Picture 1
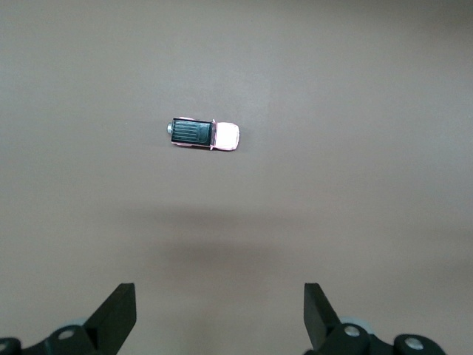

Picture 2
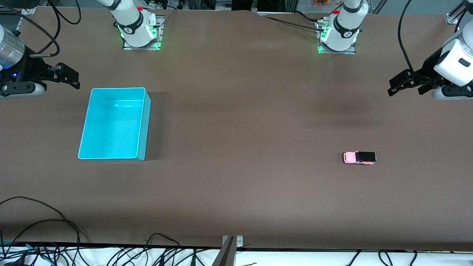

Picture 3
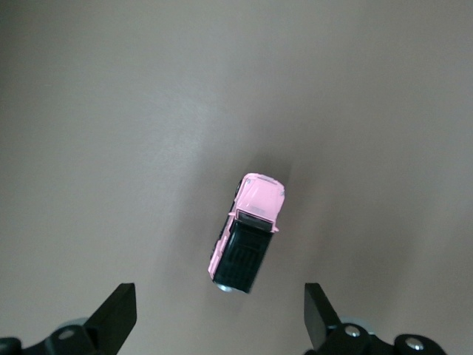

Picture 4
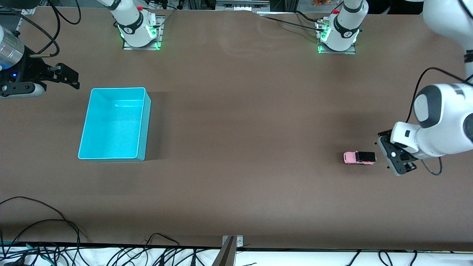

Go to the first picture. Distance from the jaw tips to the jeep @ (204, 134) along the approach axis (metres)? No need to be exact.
0.37 meters

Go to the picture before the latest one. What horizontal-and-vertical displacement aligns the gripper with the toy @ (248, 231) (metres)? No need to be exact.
right: 0.02 meters / up: 0.00 meters

